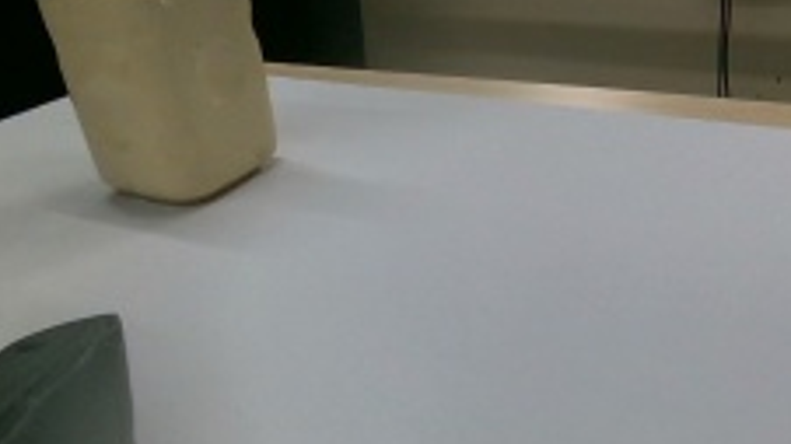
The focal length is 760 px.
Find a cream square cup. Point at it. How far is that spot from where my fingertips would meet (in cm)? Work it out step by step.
Where the fingertips would meet: pixel (493, 333), depth ~ 11.2 cm
Cream square cup: pixel (152, 33), depth ~ 35.0 cm
Forward = object depth - fingertip depth = 35.0 - 11.2 = 23.8 cm
Right of the fingertips ~ -13.8 cm
Down from the fingertips ~ -12.5 cm
Straight-line distance = sqrt(forward**2 + right**2 + down**2) = sqrt(23.8**2 + (-13.8)**2 + (-12.5)**2) = 30.2 cm
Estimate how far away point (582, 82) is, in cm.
159.0
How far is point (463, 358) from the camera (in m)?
0.26
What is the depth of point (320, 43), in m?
1.41
